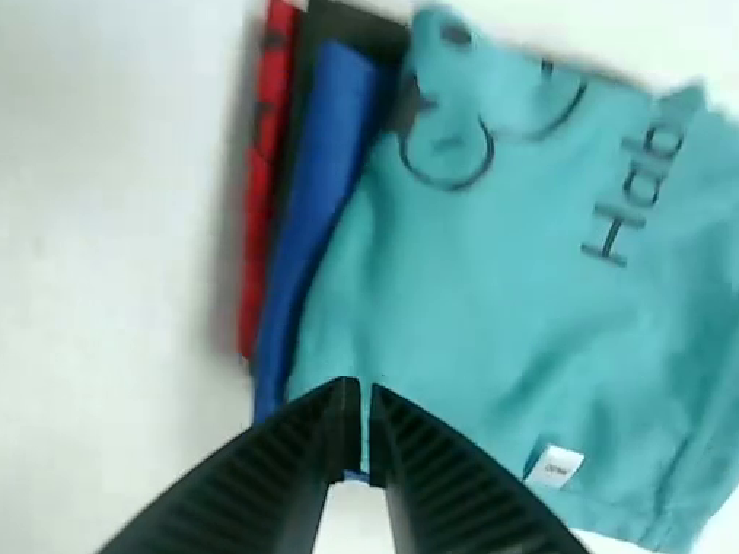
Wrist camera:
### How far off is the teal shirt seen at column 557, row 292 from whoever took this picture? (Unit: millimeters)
The teal shirt seen at column 557, row 292 sits about 214 mm away.

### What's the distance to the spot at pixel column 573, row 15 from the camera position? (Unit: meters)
Approximately 0.282 m.

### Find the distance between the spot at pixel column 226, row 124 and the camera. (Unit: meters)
It's roughly 0.260 m from the lens.

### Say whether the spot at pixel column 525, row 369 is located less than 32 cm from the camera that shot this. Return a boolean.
True

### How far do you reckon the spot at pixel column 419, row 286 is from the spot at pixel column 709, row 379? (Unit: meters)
Approximately 0.108 m.

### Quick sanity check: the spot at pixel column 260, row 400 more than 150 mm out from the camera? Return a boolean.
True

